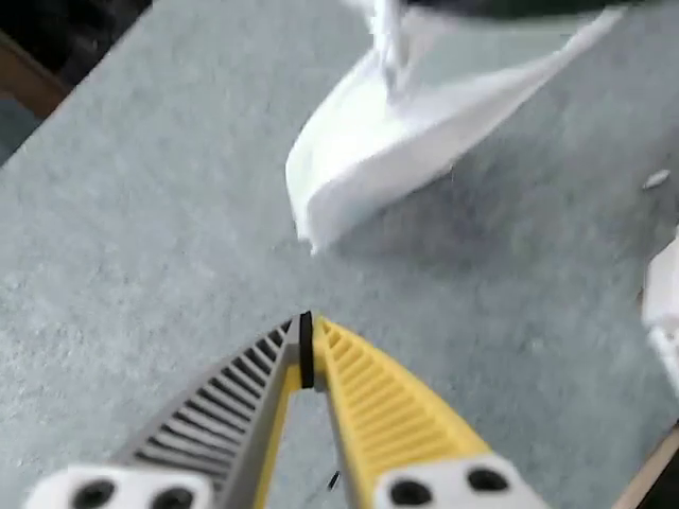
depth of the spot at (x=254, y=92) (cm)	41.5
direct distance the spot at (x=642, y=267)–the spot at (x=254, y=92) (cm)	31.8
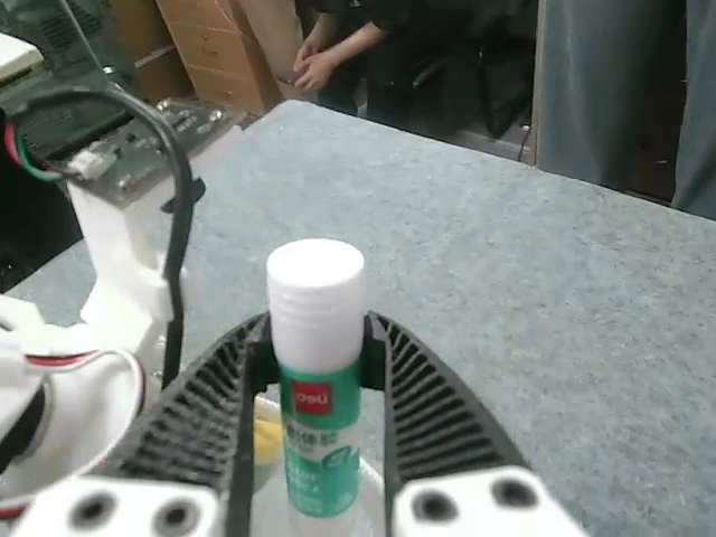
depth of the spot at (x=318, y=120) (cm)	74.4
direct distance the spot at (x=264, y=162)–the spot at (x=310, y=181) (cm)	9.6
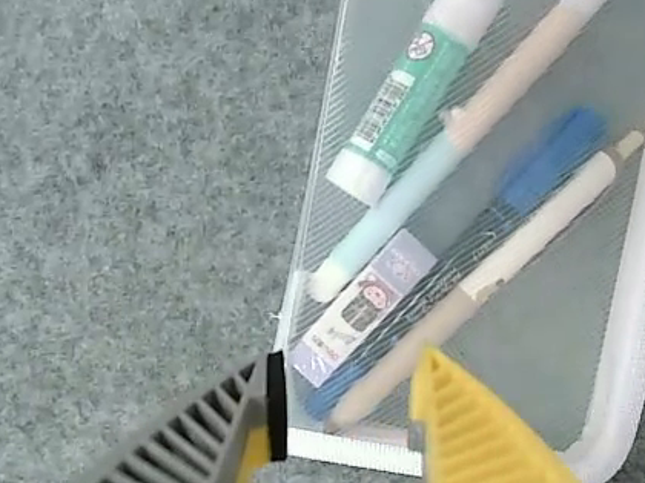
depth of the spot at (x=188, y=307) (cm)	25.5
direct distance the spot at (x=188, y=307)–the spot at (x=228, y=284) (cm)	1.7
